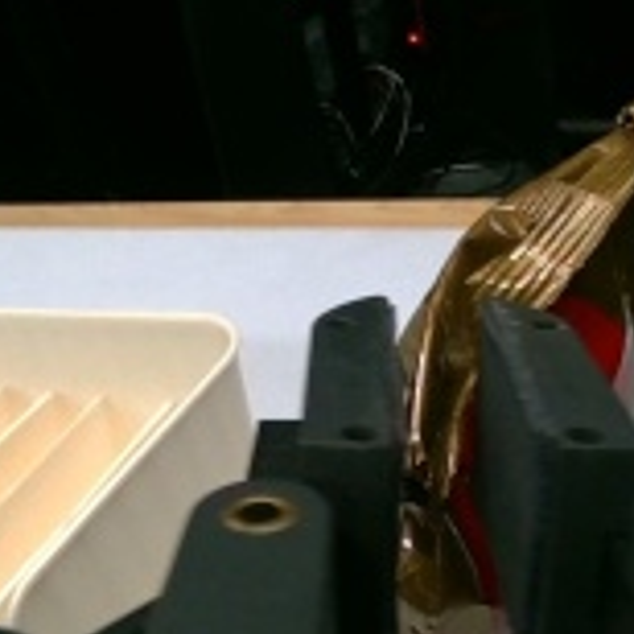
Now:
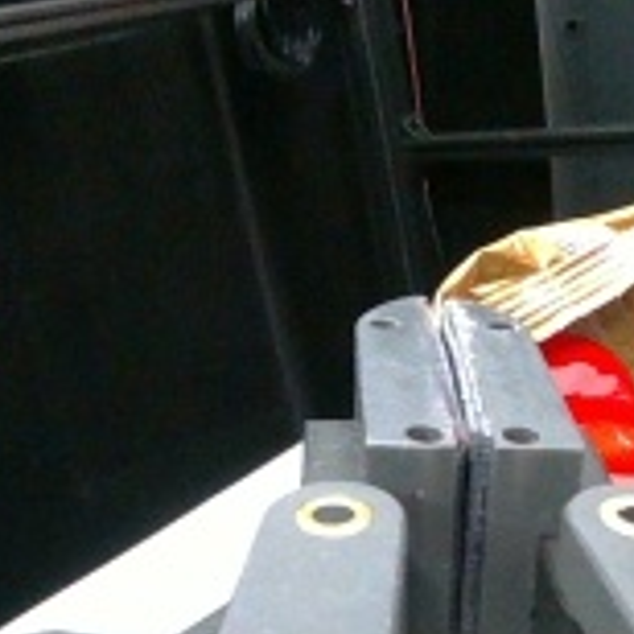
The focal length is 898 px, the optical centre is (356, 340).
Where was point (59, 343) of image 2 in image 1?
out of view
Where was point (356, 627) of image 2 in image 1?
on the gripper
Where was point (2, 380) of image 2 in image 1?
out of view
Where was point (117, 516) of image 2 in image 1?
out of view
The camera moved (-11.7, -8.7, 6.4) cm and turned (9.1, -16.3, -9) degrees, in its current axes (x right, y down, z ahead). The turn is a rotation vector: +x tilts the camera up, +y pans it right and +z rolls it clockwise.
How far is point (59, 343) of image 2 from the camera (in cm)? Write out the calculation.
Same point in image 1: out of view, so can't triangulate
Depth ~ 117.7 cm
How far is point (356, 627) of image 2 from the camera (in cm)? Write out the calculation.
Same point in image 1: it moves with the camera, so can't triangulate
Depth ~ 5.9 cm
